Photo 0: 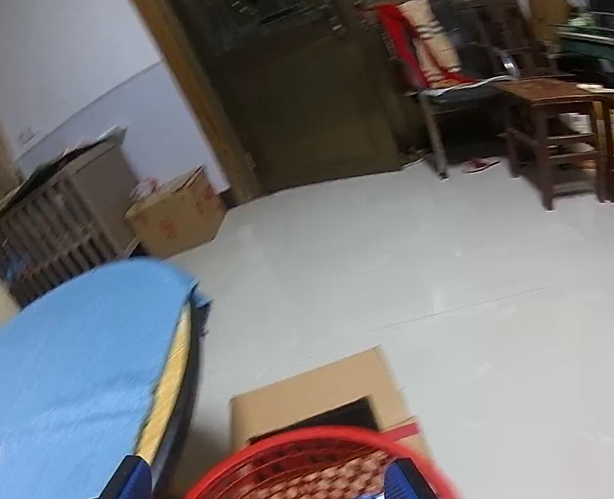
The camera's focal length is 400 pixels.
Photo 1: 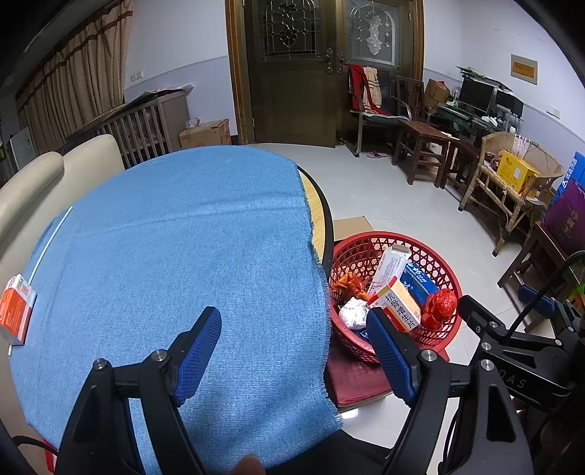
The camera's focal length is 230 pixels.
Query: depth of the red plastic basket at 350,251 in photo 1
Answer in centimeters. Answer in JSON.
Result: {"result_cm": 38}
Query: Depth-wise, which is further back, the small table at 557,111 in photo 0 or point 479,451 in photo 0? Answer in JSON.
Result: {"result": "small table at 557,111 in photo 0"}
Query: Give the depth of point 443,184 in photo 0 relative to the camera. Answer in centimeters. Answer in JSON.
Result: {"result_cm": 197}
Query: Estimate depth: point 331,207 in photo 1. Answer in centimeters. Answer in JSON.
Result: {"result_cm": 142}
